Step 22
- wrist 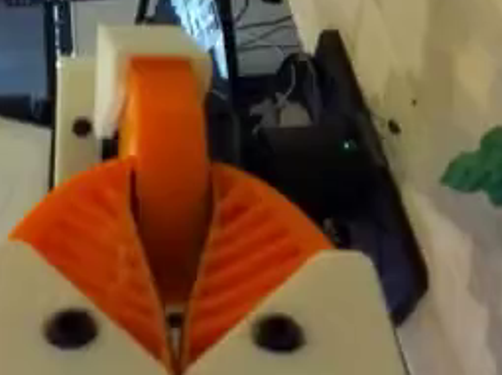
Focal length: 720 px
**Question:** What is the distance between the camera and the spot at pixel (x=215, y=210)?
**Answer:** 17.8cm.

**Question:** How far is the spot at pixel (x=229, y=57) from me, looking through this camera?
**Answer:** 79.6cm.

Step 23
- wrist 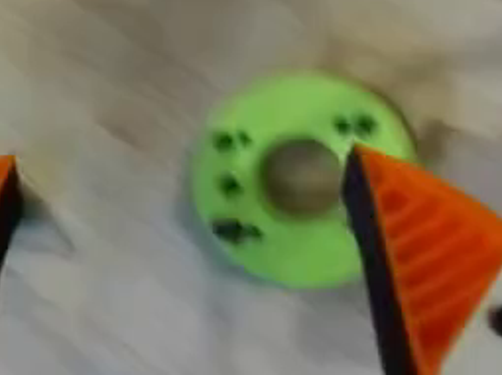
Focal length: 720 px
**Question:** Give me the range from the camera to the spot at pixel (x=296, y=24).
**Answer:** 30.4cm.

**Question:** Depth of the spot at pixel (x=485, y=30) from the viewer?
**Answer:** 28.5cm.

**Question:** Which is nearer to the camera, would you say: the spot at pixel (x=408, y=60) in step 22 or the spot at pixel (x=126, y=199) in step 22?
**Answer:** The spot at pixel (x=126, y=199) in step 22.

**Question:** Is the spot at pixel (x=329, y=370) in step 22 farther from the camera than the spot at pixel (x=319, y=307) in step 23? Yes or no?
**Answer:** No.

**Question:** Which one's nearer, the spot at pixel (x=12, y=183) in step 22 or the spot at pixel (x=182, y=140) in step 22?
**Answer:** The spot at pixel (x=182, y=140) in step 22.

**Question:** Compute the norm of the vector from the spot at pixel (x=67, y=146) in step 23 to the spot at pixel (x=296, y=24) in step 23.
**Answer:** 12.3cm.

